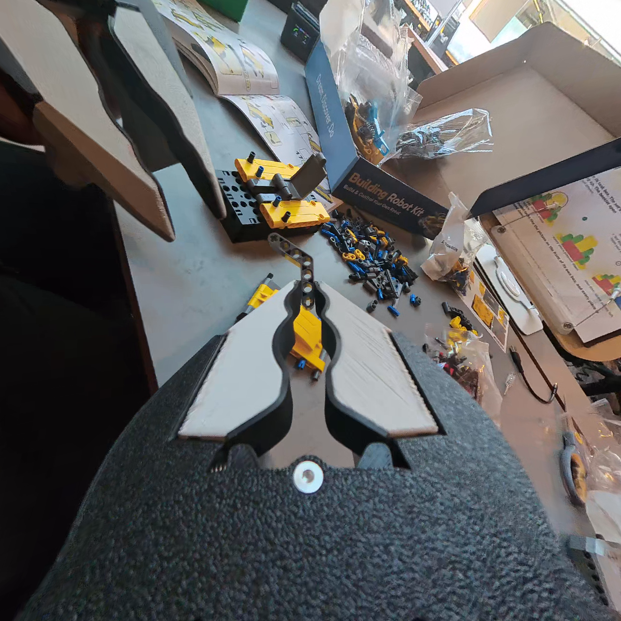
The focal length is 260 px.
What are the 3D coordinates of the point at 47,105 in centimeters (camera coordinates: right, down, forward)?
(-9.9, -7.7, 9.8)

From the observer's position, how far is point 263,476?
0.170 feet

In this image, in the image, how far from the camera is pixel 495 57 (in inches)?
19.26

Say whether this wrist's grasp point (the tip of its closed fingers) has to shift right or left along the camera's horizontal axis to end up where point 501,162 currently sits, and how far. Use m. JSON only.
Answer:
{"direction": "right", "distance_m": 0.321}

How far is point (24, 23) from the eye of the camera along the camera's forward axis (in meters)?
0.096

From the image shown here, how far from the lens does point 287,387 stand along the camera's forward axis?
0.075m

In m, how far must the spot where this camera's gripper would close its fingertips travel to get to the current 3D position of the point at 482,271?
0.537

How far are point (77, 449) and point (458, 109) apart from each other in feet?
2.467

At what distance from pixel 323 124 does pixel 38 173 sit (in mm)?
349

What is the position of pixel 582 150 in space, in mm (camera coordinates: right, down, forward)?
(411, -242, 394)

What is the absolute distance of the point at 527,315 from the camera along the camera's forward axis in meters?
0.567

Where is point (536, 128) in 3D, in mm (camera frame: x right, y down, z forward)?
(380, -306, 438)

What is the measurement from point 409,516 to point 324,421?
0.517ft

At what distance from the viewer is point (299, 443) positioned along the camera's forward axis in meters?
0.179

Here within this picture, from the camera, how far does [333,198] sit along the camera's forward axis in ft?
1.126

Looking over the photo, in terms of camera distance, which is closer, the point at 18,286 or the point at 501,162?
the point at 18,286

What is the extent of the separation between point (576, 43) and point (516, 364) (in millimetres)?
525

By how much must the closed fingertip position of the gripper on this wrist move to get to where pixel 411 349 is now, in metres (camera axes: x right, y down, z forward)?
(0.035, 0.027, -0.063)

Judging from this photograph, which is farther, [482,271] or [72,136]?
[482,271]

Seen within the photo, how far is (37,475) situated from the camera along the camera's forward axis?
162 mm

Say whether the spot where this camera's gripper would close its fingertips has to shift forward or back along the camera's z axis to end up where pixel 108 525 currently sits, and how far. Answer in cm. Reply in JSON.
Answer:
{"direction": "back", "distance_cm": 10.5}

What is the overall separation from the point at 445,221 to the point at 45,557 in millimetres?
505

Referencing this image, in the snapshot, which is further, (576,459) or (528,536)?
(576,459)

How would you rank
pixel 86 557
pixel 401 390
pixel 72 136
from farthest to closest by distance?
pixel 72 136 > pixel 401 390 > pixel 86 557

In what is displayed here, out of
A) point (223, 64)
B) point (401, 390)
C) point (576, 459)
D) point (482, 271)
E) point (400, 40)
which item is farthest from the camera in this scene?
point (482, 271)

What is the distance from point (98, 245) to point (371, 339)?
0.349 metres

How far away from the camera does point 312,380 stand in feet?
0.679
